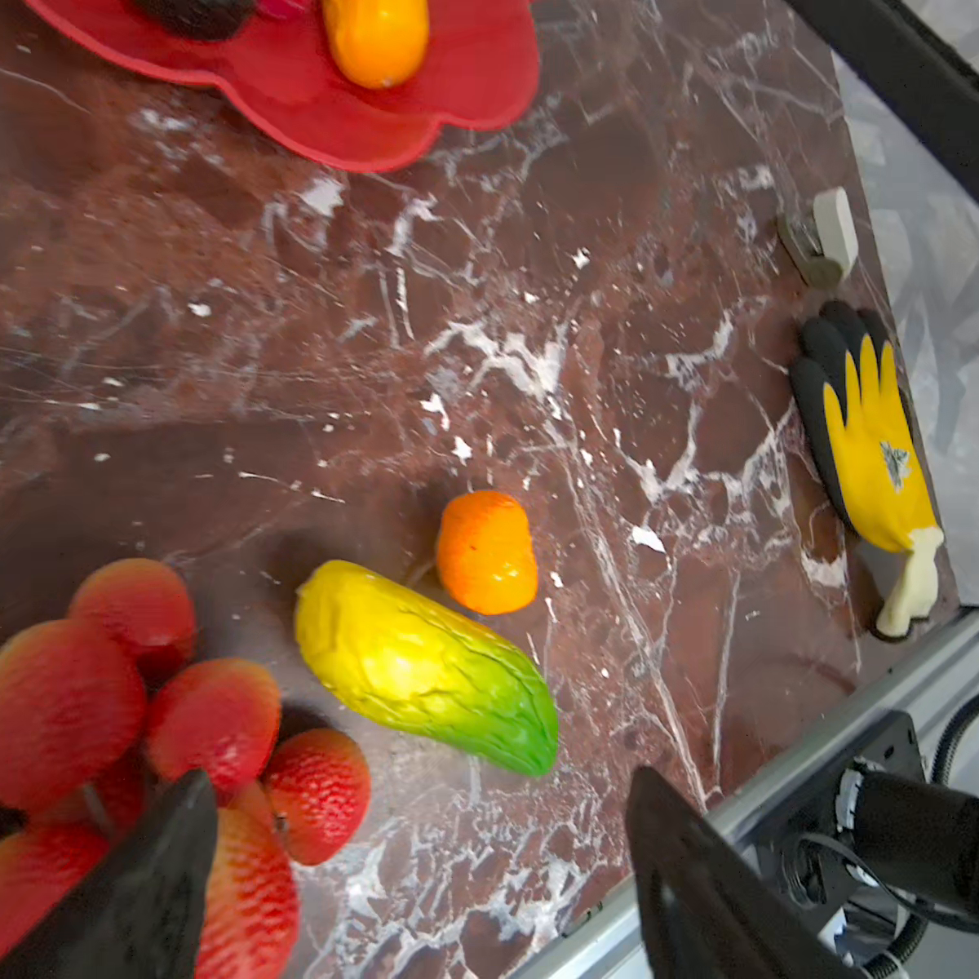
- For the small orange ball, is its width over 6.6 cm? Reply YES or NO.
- NO
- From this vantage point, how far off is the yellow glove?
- 40.8 cm
